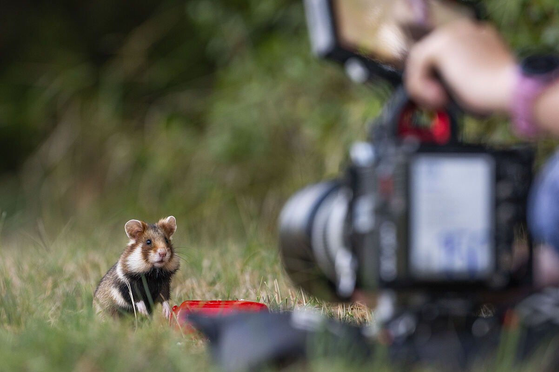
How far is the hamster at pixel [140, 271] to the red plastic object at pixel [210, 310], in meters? 0.13 m.
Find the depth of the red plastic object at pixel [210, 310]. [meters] 1.31 m.
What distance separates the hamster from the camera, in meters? 1.38 m.
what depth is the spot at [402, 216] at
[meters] 1.16 m.
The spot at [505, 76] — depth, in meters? 1.19 m.
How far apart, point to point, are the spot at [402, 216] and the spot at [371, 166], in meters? 0.07 m.
